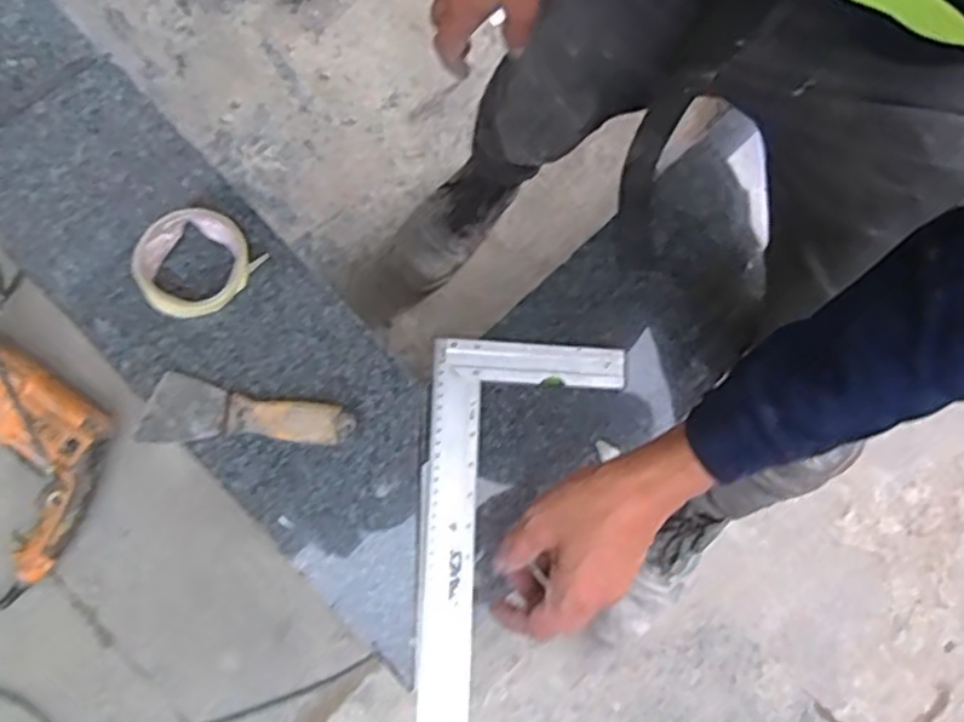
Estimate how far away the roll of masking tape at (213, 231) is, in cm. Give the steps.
Edges: (232, 219), (149, 304)
True size across the view: about 9.8 cm
Apparent size = sqrt((232 - 149)^2 + (304 - 219)^2) = 119 px
Focal length: about 810 px
Depth = focal length * true size / apparent size = 810 * 9.8 / 119 = 66.7 cm
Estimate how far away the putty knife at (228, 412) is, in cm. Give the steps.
Edges: (140, 417), (356, 421)
True size across the view: about 17.7 cm
Apparent size = sqrt((356 - 140)^2 + (421 - 417)^2) = 216 px
Depth = focal length * true size / apparent size = 810 * 17.7 / 216 = 66.4 cm
